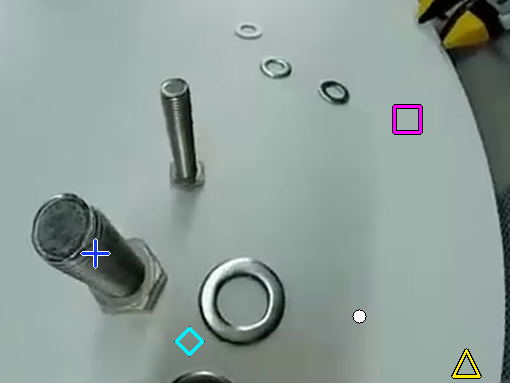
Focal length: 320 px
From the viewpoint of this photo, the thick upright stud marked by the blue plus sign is 7.3 centimetres away.
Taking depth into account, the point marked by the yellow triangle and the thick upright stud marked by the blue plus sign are 18.7 centimetres apart.
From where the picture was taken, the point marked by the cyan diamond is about 12.0 centimetres away.
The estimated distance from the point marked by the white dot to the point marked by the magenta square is 13.4 centimetres.
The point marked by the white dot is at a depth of 13.4 centimetres.
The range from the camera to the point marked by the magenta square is 19.5 centimetres.
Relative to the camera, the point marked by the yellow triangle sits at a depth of 13.1 centimetres.
